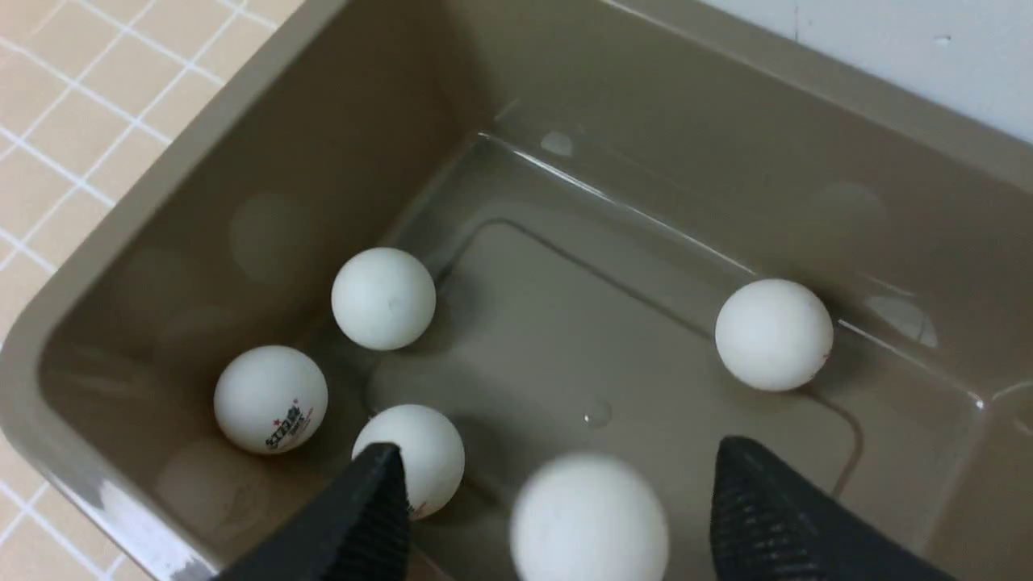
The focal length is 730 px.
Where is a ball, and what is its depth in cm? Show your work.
Location: (772, 329)
Opposite edges: (728, 300), (819, 369)
Span in the image = √((819 - 728)² + (369 - 300)²) = 114 px
Physical span ≈ 3.9 cm
Distance from the camera = focal length · physical span / span in the image = 730 · 3.9 / 114 = 25.0 cm
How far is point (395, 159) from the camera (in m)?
0.30
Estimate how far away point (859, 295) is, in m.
0.28
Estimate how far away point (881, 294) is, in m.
0.27
